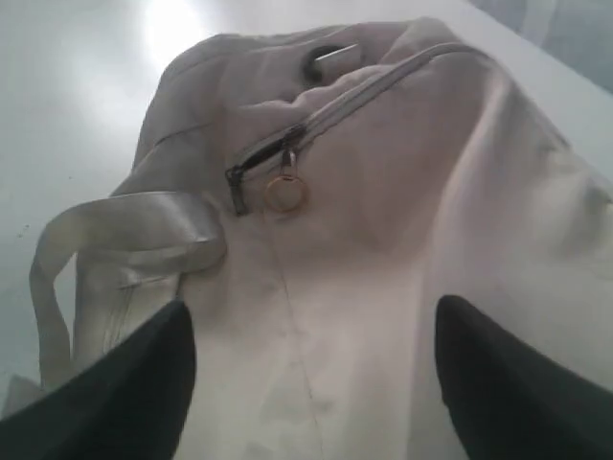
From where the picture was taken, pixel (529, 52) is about 27.7 in away.
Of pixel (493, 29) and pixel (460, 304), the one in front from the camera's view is pixel (460, 304).
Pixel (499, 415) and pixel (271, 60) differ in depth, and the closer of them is pixel (499, 415).
